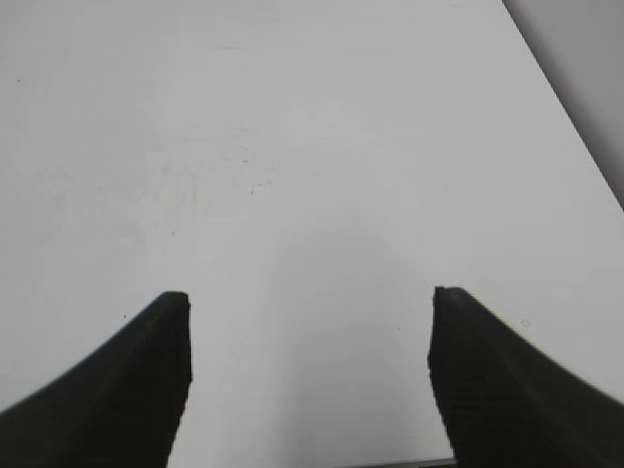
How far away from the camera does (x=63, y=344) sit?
1.238 ft

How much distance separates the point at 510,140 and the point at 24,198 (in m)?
0.445

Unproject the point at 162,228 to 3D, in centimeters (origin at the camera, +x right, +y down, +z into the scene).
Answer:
(-12.4, -0.5, 43.6)

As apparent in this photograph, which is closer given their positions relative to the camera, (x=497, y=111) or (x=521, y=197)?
(x=521, y=197)

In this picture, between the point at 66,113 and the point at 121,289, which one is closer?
the point at 121,289

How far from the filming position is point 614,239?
431 millimetres

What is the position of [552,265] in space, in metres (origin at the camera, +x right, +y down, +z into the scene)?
(0.192, 0.025, 0.417)

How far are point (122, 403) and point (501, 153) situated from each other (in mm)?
466

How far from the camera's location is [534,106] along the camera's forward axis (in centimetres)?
52.5

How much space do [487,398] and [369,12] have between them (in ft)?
2.005

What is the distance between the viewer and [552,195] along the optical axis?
0.458 m

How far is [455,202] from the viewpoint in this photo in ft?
1.489

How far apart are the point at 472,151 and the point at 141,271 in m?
0.315

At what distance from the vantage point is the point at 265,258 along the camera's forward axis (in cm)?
41.9

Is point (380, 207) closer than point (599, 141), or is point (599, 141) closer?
point (380, 207)

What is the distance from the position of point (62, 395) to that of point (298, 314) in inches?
12.44

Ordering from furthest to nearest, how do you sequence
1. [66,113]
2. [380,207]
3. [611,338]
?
1. [66,113]
2. [380,207]
3. [611,338]

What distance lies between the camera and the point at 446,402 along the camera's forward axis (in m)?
0.112

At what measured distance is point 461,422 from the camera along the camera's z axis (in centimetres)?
10.4

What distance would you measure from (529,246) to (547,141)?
0.130 m

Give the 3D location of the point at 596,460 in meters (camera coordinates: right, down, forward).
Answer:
(0.033, 0.026, 0.061)

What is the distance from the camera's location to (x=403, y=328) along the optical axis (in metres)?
0.385

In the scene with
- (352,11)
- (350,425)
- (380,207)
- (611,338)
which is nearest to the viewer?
(350,425)
